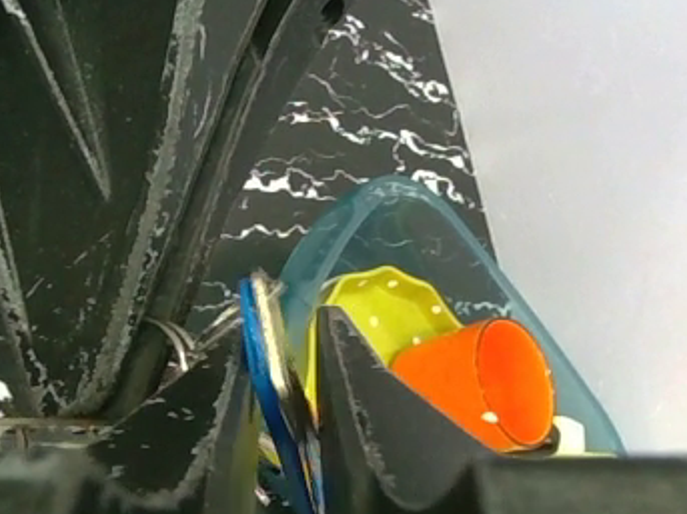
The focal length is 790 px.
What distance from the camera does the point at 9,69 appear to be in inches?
4.99

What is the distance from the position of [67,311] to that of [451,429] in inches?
2.52

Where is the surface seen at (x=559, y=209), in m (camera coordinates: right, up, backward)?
(0.199, 0.045, -0.738)

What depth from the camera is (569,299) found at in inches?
28.84

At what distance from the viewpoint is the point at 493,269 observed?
0.61 m

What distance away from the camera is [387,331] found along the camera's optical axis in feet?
1.94

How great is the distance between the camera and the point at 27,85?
12.6cm

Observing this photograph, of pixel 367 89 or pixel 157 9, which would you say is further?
pixel 367 89

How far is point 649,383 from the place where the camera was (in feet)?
2.24

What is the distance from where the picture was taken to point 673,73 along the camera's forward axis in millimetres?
664

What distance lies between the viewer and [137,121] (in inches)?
4.72

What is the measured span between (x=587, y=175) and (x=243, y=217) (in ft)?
1.11

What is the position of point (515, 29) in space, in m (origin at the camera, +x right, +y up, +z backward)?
(0.169, 0.225, -0.771)

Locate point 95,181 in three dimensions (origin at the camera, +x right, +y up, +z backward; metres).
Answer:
(-0.039, 0.012, -0.121)

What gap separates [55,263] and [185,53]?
0.04 m

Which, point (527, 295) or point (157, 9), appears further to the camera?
point (527, 295)

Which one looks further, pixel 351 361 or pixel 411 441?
pixel 351 361

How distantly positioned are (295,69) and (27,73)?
0.05 metres

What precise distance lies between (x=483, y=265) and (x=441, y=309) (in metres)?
0.05

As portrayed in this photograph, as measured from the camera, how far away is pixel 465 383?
1.686ft

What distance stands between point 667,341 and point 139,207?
2.076ft

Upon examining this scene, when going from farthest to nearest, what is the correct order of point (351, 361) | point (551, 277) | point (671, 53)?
1. point (551, 277)
2. point (671, 53)
3. point (351, 361)

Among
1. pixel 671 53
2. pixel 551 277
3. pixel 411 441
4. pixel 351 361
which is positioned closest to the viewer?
pixel 411 441
